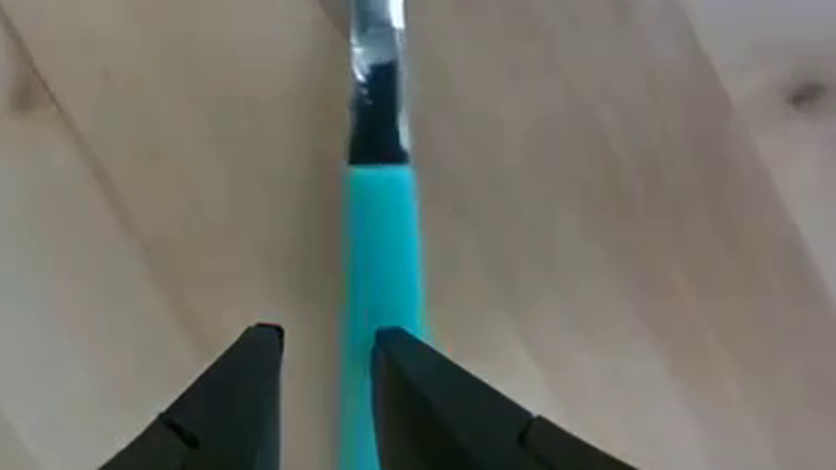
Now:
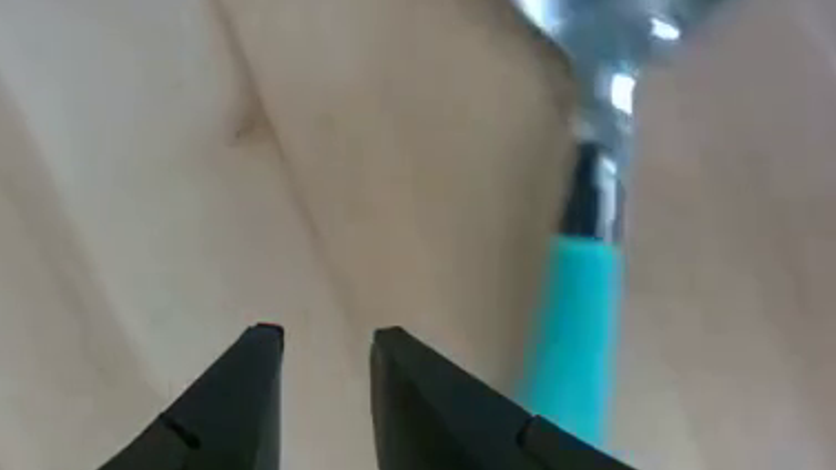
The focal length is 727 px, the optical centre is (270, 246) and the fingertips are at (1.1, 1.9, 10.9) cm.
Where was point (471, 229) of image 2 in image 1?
[267, 170]
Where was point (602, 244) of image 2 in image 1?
[399, 169]
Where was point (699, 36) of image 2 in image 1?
out of view
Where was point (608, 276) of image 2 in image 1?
[409, 199]
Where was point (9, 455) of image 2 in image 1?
out of view
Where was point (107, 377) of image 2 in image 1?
out of view
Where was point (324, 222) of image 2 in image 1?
[121, 184]
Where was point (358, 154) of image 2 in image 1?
[142, 106]
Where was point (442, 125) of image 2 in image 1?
[222, 63]
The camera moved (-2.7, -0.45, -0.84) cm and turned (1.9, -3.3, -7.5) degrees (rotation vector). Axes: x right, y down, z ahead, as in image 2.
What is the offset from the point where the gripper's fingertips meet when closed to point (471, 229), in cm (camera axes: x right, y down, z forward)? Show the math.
Match in image 1: (267, 170)
Lens distortion: small
Corrected for the turn = (267, 170) rotated by (-1.9, 3.3, 7.5) degrees = (317, 197)
Disparity in x = 317 - 471 = -154 px
Pixels from centre = 317 - 270 = 47 px
Depth = (focal length * move right - pixels from centre * move ahead) / disparity = (727 * (-2.7) - 47 * (-0.84)) / (-154) = (-1962.9 - (-39.48)) / (-154) = -1923.42 / (-154) = 12.5 cm
Right of the camera = (x - centre x) * depth / focal length = (471 - 270) * 12.5 / 727 = 3.5 cm
Down from the camera = (y - centre y) * depth / focal length = (229 - 246) * 12.5 / 727 = -0.3 cm
Offset = (right, down, depth) - fingertips = (3.5, -0.3, 12.5) - (1.1, 1.9, 10.9) = (2.4, -2.2, 1.6) cm
If I closed now, would that point be between the fingertips? no
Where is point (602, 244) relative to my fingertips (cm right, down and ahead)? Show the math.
Match in image 1: (399, 169)
Lens distortion: small
Corrected for the turn = (399, 169) rotated by (-1.9, 3.3, 7.5) degrees = (450, 213)
Disparity in x = 450 - 602 = -152 px
Pixels from centre = 450 - 270 = 180 px
Depth = (focal length * move right - pixels from centre * move ahead) / disparity = (727 * (-2.7) - 180 * (-0.84)) / (-152) = (-1962.9 - (-151.2)) / (-152) = -1811.7 / (-152) = 11.9 cm
Right of the camera = (x - centre x) * depth / focal length = (602 - 270) * 11.9 / 727 = 5.4 cm
Down from the camera = (y - centre y) * depth / focal length = (244 - 246) * 11.9 / 727 = 0.0 cm
Offset = (right, down, depth) - fingertips = (5.4, 0.0, 11.9) - (1.1, 1.9, 10.9) = (4.3, -1.9, 1.0) cm
If I closed now, would that point be between the fingertips? no
